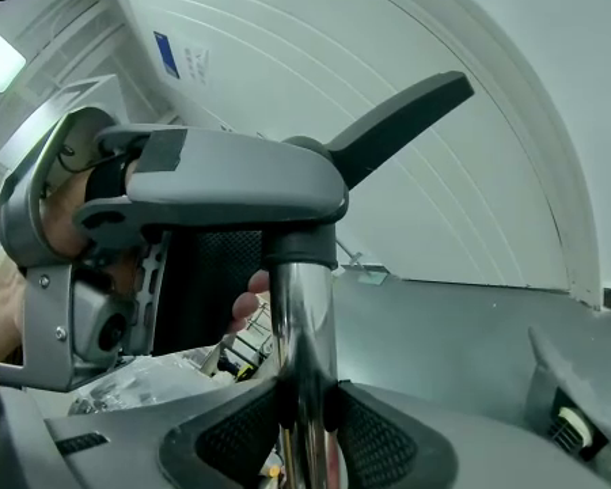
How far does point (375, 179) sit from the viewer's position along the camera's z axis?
0.700m

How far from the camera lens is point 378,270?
1.487m

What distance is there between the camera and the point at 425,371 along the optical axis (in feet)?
1.900

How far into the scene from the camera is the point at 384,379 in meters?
0.696

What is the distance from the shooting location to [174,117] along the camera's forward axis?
1.612m

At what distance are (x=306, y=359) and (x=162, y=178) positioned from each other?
0.090m

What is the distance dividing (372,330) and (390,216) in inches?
24.67

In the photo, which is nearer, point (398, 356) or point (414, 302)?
point (398, 356)

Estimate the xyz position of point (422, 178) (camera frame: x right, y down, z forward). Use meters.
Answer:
(0.334, -0.198, 0.541)

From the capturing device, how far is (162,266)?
0.119 m

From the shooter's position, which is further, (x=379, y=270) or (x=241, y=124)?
(x=379, y=270)

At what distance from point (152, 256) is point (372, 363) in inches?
38.95

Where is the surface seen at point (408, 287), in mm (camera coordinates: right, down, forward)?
(580, 231, 1064)

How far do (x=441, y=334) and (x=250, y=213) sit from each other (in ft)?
2.809

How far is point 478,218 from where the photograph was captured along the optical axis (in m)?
0.479

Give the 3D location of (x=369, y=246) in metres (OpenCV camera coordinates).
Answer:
(0.370, 0.007, 1.150)

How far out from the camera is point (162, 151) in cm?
7.3

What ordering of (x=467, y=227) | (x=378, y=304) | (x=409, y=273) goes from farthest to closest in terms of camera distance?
(x=378, y=304)
(x=409, y=273)
(x=467, y=227)

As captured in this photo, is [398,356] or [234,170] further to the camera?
[398,356]

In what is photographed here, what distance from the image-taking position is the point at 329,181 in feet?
0.313

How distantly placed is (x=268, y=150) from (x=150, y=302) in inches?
4.64

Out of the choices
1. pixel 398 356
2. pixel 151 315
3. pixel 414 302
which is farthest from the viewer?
pixel 414 302

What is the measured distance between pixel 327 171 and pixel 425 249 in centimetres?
83.6
